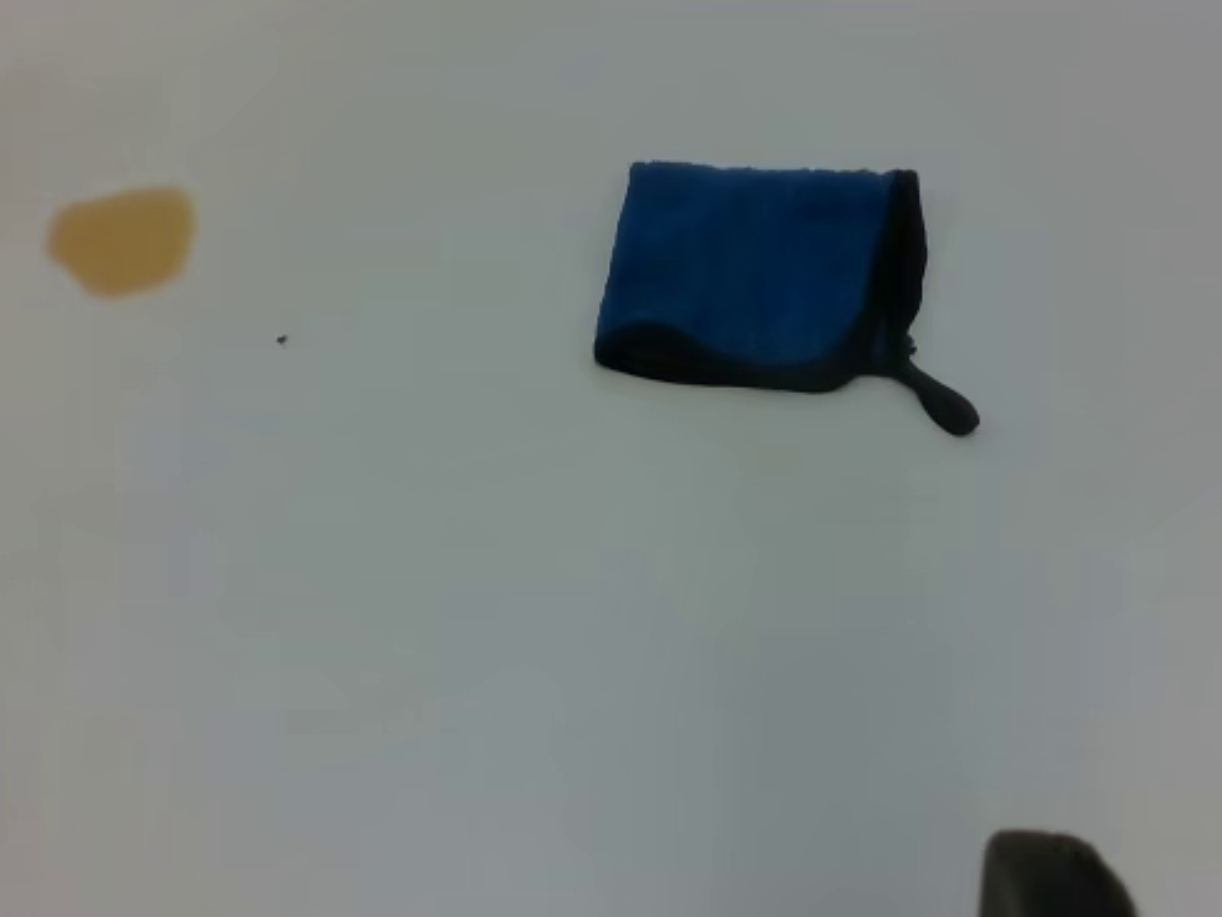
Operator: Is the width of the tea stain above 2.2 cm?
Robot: Yes.
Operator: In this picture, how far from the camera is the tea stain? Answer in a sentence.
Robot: From where the picture was taken, the tea stain is about 62.4 cm away.
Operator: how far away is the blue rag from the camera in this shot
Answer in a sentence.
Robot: From the look of it, the blue rag is 60.6 cm from the camera.
